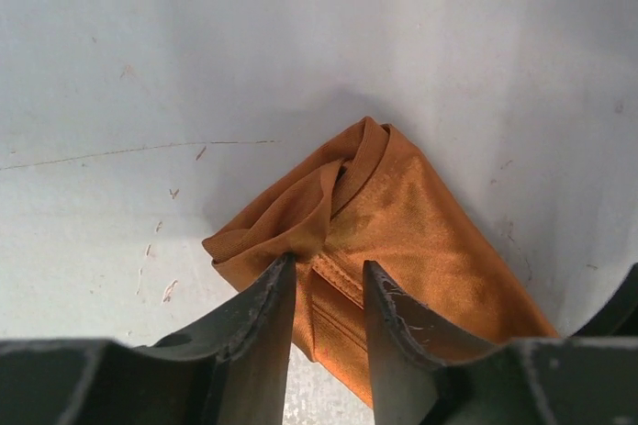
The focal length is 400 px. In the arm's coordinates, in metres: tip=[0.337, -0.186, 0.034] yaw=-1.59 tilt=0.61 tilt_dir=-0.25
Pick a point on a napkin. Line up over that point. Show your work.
Napkin: at (425, 229)
Where the gripper would land: (320, 256)
Error right in the image ~ 0.043 m
Error up in the image ~ 0.010 m
Image right, in the arm's axes = (cos(yaw), sin(yaw)) = (cos(-1.59), sin(-1.59)) = (-0.019, -1.000)
Image up, in the arm's axes = (-sin(yaw), cos(yaw)) = (1.000, -0.019)
Move = error right * image right + error up * image up = 0.043 * (-0.019, -1.000) + 0.010 * (1.000, -0.019) = (0.009, -0.043) m
Target = tip + move = (0.337, -0.186) + (0.009, -0.043) = (0.346, -0.229) m
Length of the move = sqrt(0.009**2 + (-0.043)**2) = 0.044 m
Lined up to begin with (within 0.02 m)? 0.044 >= 0.02, so no
